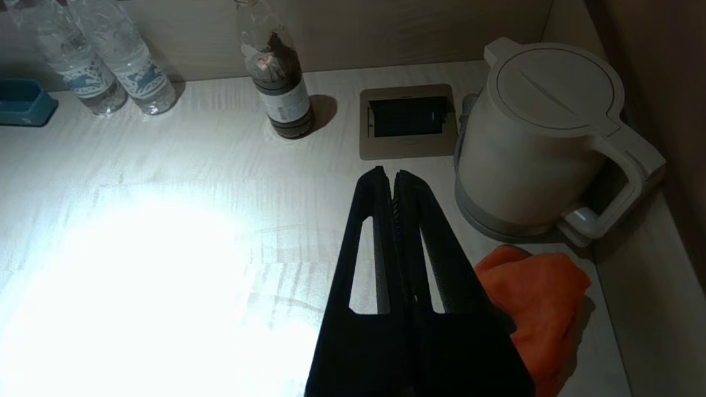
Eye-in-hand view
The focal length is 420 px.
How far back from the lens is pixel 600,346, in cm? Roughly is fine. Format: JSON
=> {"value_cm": 43}
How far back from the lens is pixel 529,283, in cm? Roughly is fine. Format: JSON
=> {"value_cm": 41}
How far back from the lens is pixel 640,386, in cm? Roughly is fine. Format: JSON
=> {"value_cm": 39}
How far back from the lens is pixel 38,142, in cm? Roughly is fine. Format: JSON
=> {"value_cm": 68}
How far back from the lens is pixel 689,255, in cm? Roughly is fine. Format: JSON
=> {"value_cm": 31}
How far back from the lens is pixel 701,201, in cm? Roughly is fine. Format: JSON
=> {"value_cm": 32}
